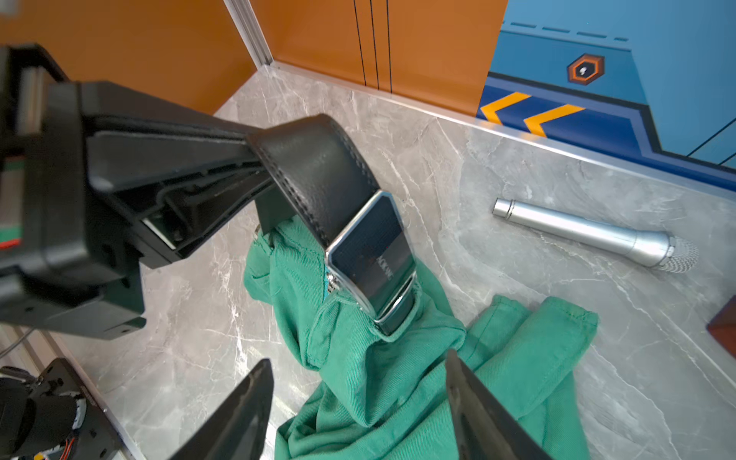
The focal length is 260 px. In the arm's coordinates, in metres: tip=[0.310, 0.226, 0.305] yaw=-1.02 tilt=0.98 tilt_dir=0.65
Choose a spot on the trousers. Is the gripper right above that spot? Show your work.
Trousers: at (397, 390)
Spot straight below the gripper: (392, 377)
Error right in the picture ≈ 0.005 m
Error up in the picture ≈ -0.010 m
Picture right, in the arm's axes = (cos(yaw), sin(yaw)) = (cos(-1.02), sin(-1.02)) = (0.523, -0.852)
Picture up, in the arm's axes = (-sin(yaw), cos(yaw)) = (0.852, 0.523)
Move = error right * picture right + error up * picture up = 0.005 * (0.523, -0.852) + (-0.010) * (0.852, 0.523) = (-0.006, -0.009) m
Target = tip + move = (0.310, 0.226) + (-0.006, -0.009) = (0.304, 0.217) m
Distance to move = sqrt((-0.006)^2 + (-0.009)^2) = 0.011 m
Lined up (within 0.02 m)? 0.011 < 0.02, so yes
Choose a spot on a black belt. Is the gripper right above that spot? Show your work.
Black belt: at (319, 167)
Spot straight below the gripper: (392, 377)
Error right in the picture ≈ -0.015 m
Error up in the picture ≈ 0.073 m
Picture right, in the arm's axes = (cos(yaw), sin(yaw)) = (cos(-1.02), sin(-1.02)) = (0.523, -0.852)
Picture up, in the arm's axes = (-sin(yaw), cos(yaw)) = (0.852, 0.523)
Move = error right * picture right + error up * picture up = -0.015 * (0.523, -0.852) + 0.073 * (0.852, 0.523) = (0.054, 0.051) m
Target = tip + move = (0.310, 0.226) + (0.054, 0.051) = (0.364, 0.277) m
Distance to move = sqrt(0.054^2 + 0.051^2) = 0.074 m
Lined up (within 0.02 m)? 0.074 >= 0.02, so no
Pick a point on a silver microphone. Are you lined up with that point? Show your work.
Silver microphone: at (589, 234)
Spot straight below the gripper: (392, 377)
Error right in the picture ≈ 0.282 m
Error up in the picture ≈ 0.166 m
Picture right, in the arm's axes = (cos(yaw), sin(yaw)) = (cos(-1.02), sin(-1.02)) = (0.523, -0.852)
Picture up, in the arm's axes = (-sin(yaw), cos(yaw)) = (0.852, 0.523)
Move = error right * picture right + error up * picture up = 0.282 * (0.523, -0.852) + 0.166 * (0.852, 0.523) = (0.289, -0.153) m
Target = tip + move = (0.310, 0.226) + (0.289, -0.153) = (0.599, 0.073) m
Distance to move = sqrt(0.289^2 + (-0.153)^2) = 0.327 m
Lined up (within 0.02 m)? 0.327 >= 0.02, so no
